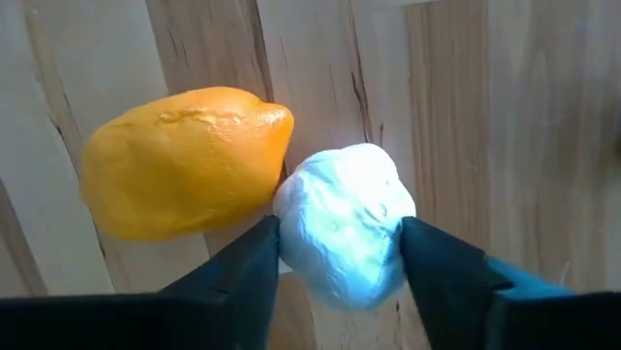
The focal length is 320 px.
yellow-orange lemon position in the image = [184, 160]
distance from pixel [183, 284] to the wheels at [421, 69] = not visible
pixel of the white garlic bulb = [344, 225]
